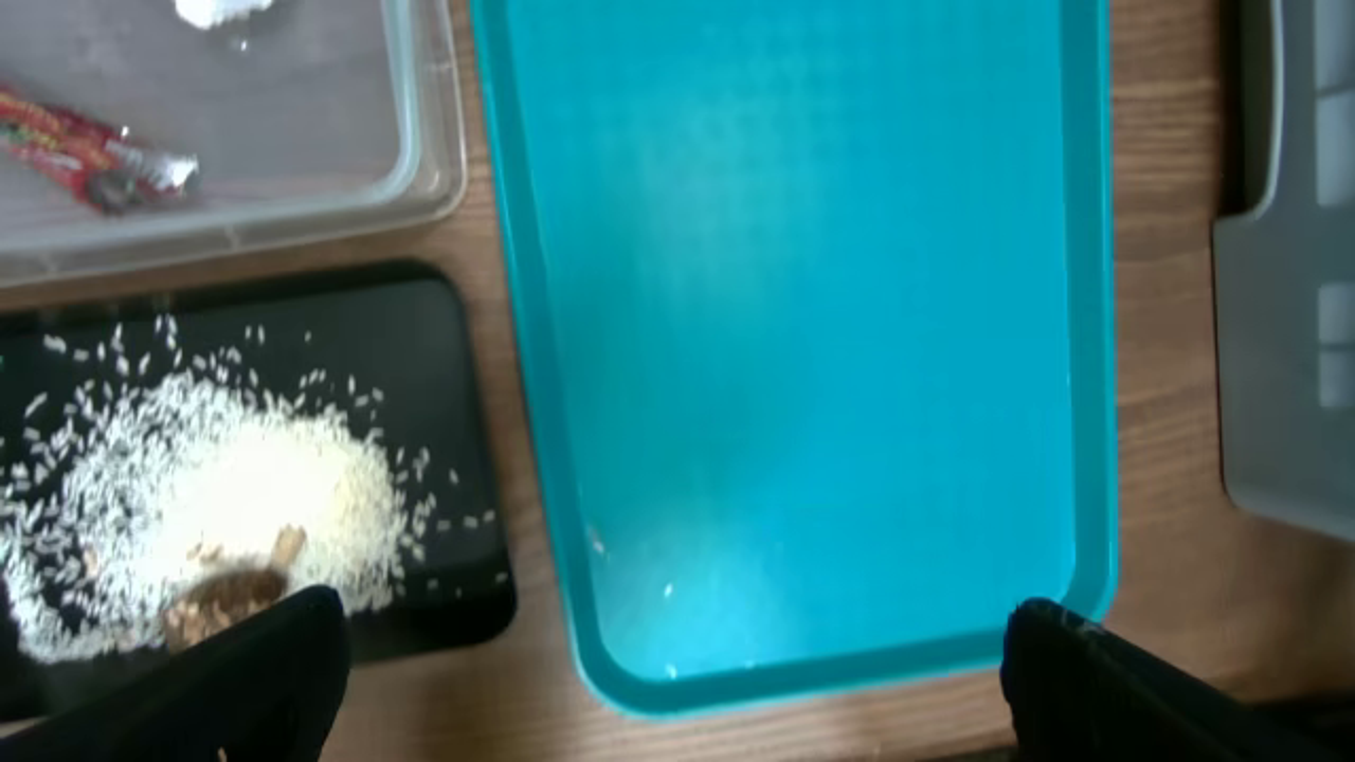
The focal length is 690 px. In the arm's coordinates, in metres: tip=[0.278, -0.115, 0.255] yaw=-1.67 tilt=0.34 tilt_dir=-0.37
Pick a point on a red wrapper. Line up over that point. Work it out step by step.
Red wrapper: at (115, 172)
Spot straight below the gripper: (629, 381)
Offset right in the picture: about -0.240 m
Offset up in the picture: about 0.099 m
Picture right, in the arm's axes = (cos(yaw), sin(yaw)) = (cos(-1.67), sin(-1.67)) = (-0.099, -0.995)
Picture up, in the arm's axes = (-sin(yaw), cos(yaw)) = (0.995, -0.099)
Move = offset right * picture right + offset up * picture up = -0.240 * (-0.099, -0.995) + 0.099 * (0.995, -0.099) = (0.122, 0.229) m
Goal = tip + move = (0.278, -0.115) + (0.122, 0.229) = (0.400, 0.114) m
Distance to move = sqrt(0.122^2 + 0.229^2) = 0.259 m
Already lined up (within 0.02 m)? 0.259 >= 0.02, so no
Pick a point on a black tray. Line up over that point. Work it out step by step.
Black tray: at (377, 314)
Spot straight below the gripper: (629, 381)
Offset right in the picture: about -0.123 m
Offset up in the picture: about 0.034 m
Picture right, in the arm's axes = (cos(yaw), sin(yaw)) = (cos(-1.67), sin(-1.67)) = (-0.099, -0.995)
Picture up, in the arm's axes = (-sin(yaw), cos(yaw)) = (0.995, -0.099)
Move = offset right * picture right + offset up * picture up = -0.123 * (-0.099, -0.995) + 0.034 * (0.995, -0.099) = (0.046, 0.119) m
Goal = tip + move = (0.278, -0.115) + (0.046, 0.119) = (0.324, 0.004) m
Distance to move = sqrt(0.046^2 + 0.119^2) = 0.128 m
Already lined up (within 0.02 m)? 0.128 >= 0.02, so no
